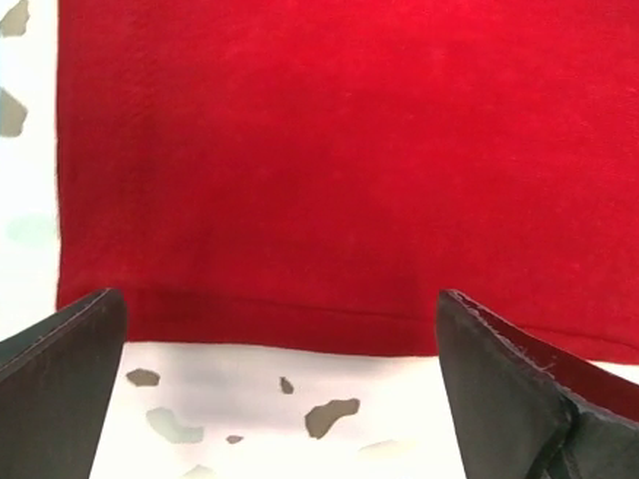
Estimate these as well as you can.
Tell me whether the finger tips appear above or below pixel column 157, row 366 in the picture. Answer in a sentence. The finger tips appear above pixel column 157, row 366 in the picture.
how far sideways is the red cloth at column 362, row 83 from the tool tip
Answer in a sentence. The sideways correction needed to align the end effector with the red cloth at column 362, row 83 is 1 inch to the right.
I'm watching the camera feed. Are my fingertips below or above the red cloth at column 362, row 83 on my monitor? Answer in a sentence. The fingertips appear below the red cloth at column 362, row 83 in the image.
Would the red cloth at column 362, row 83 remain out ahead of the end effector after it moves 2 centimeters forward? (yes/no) yes
